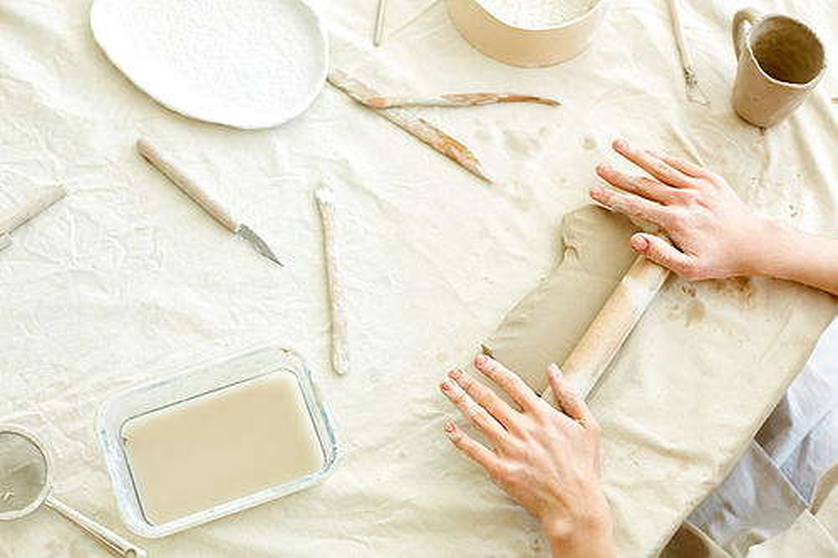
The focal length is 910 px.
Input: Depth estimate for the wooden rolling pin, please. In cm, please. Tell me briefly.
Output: About 77.2 centimetres from the camera.
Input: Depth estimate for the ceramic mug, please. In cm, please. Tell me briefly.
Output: It's 87.4 centimetres away.
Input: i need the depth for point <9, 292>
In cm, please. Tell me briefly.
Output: 80.0 centimetres or so.
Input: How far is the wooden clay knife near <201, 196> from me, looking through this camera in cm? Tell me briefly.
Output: It's 83.3 centimetres away.
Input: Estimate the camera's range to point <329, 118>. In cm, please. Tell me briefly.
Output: The depth is 88.0 centimetres.
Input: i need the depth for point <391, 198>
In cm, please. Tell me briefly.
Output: 85.8 centimetres from the camera.
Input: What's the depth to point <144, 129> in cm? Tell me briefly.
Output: Looks like 85.7 centimetres.
